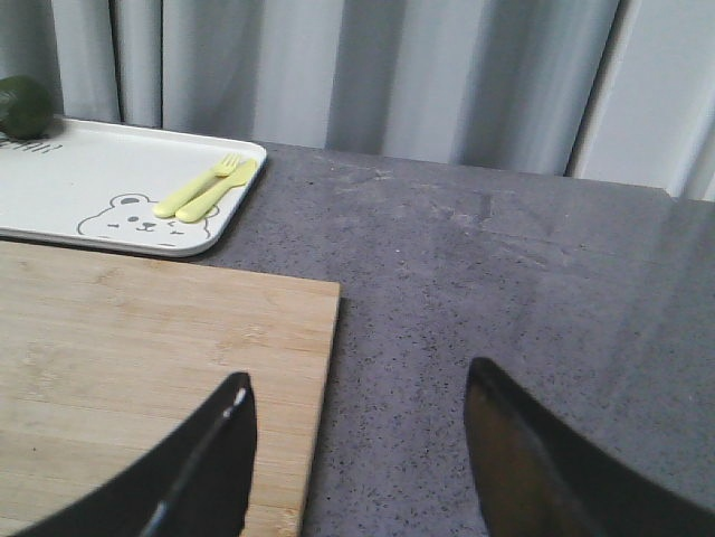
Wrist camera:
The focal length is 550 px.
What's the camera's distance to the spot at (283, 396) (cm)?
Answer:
about 32.6 centimeters
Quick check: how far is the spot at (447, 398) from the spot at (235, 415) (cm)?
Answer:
about 28.9 centimeters
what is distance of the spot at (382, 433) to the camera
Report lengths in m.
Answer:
about 0.331 meters
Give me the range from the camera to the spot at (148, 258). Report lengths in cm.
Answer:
about 46.4 centimeters
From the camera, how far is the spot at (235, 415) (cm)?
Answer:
about 9.3 centimeters
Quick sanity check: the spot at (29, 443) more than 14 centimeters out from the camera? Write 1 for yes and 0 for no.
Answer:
1
